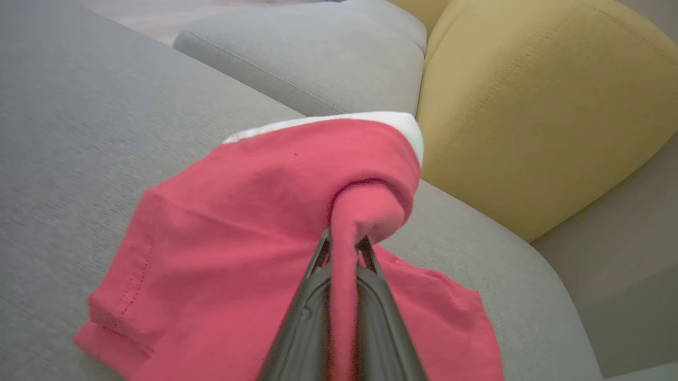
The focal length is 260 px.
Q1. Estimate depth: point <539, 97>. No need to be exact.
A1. Point <539, 97> sits about 15in away.

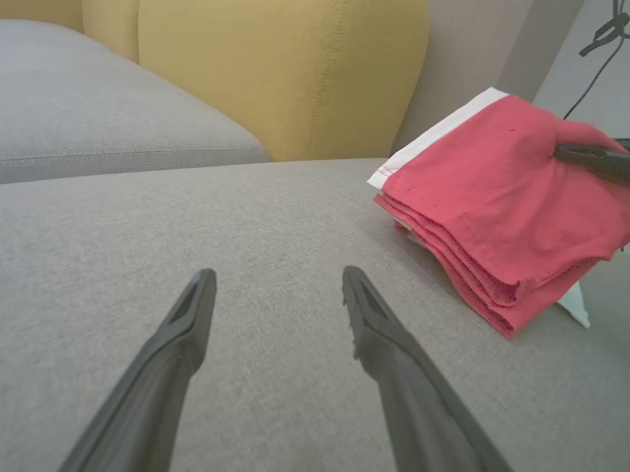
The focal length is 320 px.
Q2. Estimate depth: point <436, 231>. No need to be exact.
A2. Point <436, 231> sits about 10in away.

